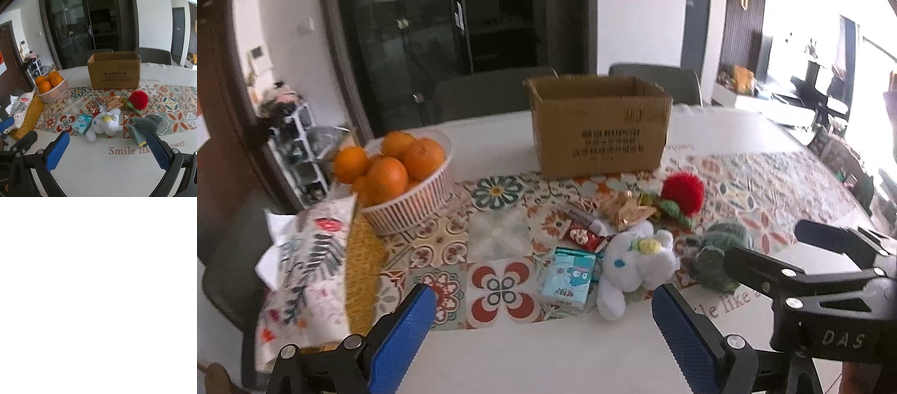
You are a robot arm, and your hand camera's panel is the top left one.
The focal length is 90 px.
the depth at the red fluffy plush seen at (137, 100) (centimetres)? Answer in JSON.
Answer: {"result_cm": 30.8}
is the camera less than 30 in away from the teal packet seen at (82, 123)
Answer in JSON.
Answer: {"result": true}
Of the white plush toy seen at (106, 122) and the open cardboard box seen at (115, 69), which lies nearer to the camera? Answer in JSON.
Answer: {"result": "white plush toy"}
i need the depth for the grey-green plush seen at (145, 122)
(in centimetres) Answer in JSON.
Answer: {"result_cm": 25.6}
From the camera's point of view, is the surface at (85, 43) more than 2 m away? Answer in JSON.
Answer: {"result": false}
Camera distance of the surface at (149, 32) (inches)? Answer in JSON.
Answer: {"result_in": 39.3}
